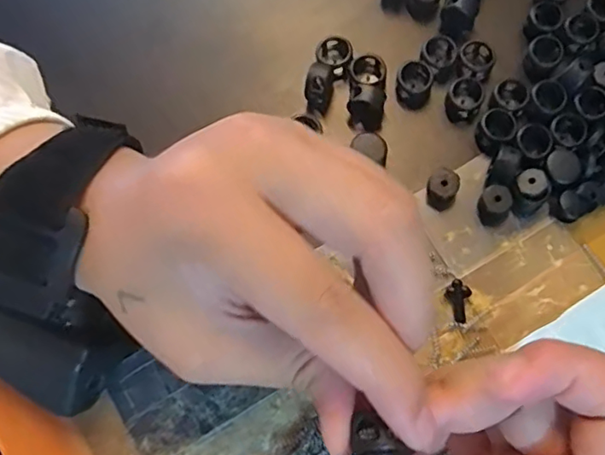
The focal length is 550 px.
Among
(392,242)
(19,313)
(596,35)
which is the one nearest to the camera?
(392,242)

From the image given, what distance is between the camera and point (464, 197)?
9.69 inches

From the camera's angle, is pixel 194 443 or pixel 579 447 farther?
pixel 194 443

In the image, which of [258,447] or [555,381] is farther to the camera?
[258,447]

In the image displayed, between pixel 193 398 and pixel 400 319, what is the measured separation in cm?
12.6

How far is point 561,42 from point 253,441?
0.741ft

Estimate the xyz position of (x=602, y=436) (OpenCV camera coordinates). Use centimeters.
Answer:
(7.6, 5.3, 13.2)

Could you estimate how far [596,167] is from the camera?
233 millimetres

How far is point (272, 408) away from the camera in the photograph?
0.742ft

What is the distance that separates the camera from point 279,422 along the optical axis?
8.84 inches

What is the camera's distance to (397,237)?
13.0 centimetres

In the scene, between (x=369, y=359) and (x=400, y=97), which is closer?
(x=369, y=359)

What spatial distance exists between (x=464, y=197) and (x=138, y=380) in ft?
0.522

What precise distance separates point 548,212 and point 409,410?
0.144m

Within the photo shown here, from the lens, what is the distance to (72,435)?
228 millimetres

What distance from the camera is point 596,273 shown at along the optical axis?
0.228 m

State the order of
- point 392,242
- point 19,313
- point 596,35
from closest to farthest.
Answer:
1. point 392,242
2. point 19,313
3. point 596,35

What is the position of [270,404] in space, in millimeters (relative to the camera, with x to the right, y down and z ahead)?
(-12, 71, 227)

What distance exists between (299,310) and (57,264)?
94 mm

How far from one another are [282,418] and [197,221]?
12.1cm

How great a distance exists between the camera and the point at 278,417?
225 millimetres

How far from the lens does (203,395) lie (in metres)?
0.231

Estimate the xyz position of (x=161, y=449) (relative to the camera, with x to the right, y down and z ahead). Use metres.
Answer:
(-0.054, 0.087, 0.225)
